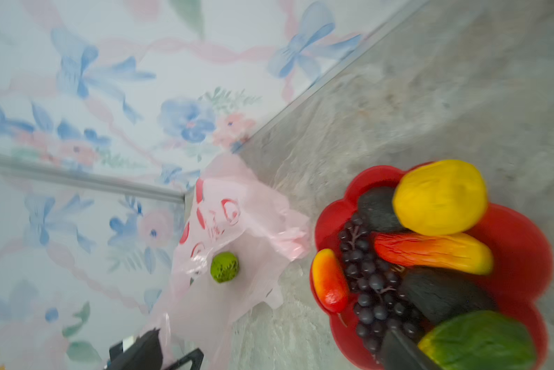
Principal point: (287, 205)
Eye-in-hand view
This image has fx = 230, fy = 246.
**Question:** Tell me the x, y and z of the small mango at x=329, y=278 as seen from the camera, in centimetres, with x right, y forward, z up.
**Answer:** (7.7, 32.4, -8.9)

